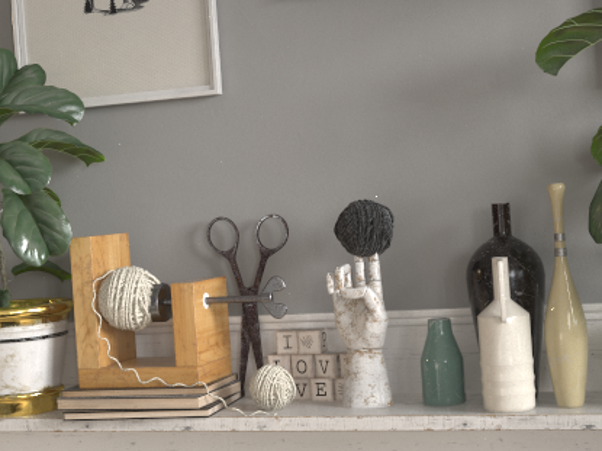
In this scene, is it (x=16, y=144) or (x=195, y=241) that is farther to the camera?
(x=195, y=241)

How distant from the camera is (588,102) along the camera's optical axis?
2970mm

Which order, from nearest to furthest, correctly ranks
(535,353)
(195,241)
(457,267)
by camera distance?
1. (535,353)
2. (457,267)
3. (195,241)

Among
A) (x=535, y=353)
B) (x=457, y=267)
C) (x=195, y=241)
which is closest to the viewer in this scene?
(x=535, y=353)

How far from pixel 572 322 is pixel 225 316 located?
0.89m

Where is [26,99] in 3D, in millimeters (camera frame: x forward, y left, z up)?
(3112, 666, 307)

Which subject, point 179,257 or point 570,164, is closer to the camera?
point 570,164

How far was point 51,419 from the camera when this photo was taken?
123 inches

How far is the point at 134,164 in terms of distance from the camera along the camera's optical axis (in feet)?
11.0

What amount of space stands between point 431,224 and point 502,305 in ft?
1.37

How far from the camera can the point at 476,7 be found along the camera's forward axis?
10.00 feet

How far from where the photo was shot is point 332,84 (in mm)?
3175

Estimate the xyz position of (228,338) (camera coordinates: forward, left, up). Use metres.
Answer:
(3.22, 0.18, -0.28)

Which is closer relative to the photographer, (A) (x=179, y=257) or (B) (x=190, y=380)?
(B) (x=190, y=380)

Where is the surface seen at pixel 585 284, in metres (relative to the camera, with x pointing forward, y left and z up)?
(2.99, -0.66, -0.14)

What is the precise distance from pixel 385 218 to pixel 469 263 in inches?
8.6

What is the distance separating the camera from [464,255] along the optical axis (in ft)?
10.1

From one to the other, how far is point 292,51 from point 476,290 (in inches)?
30.7

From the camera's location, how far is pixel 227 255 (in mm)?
3246

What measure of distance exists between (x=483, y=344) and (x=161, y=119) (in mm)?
1077

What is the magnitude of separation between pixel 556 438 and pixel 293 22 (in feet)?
3.92

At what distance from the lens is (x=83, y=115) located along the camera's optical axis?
10.3 ft

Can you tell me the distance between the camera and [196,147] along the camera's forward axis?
3303mm
